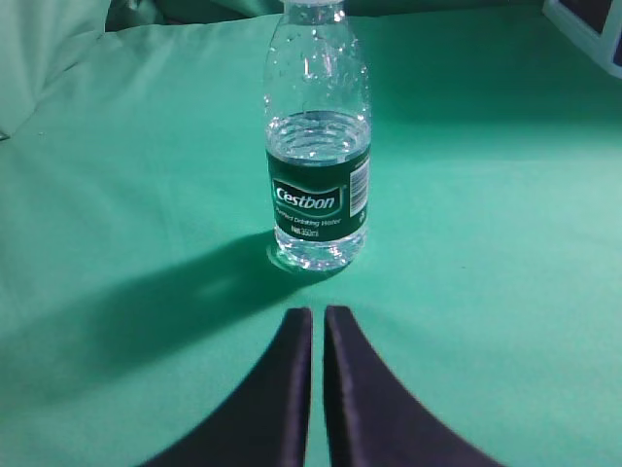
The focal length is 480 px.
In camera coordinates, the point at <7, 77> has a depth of 46 cm.
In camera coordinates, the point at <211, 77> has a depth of 55 cm.
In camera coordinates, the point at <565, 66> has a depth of 52 cm.
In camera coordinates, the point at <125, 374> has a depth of 25 cm.
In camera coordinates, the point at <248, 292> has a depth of 29 cm.
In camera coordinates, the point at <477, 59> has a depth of 55 cm.
